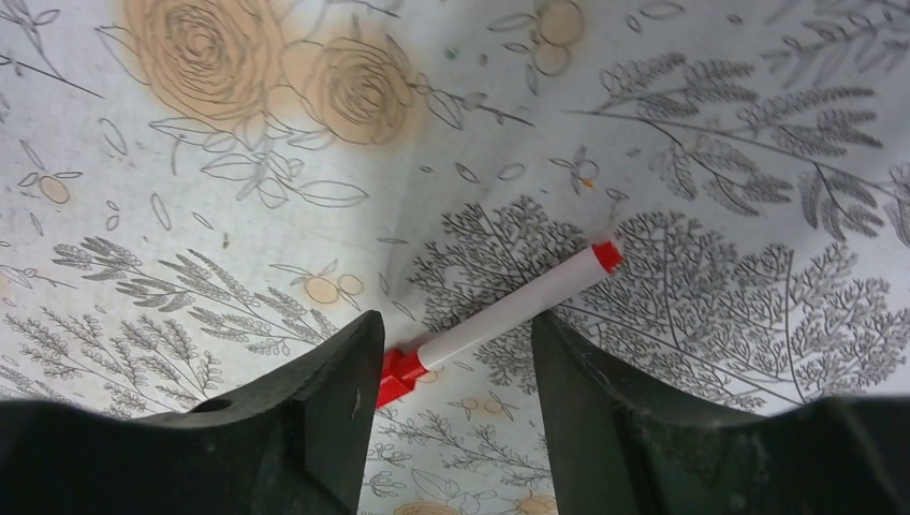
If the cloth at (292, 163) were pushed directly away from the centre of the photo, which way would it move in the image, right or left?
Left
Which side edge, left or right, would the cloth at (292, 163) leave the frame through if it took the longest horizontal path out?
Right
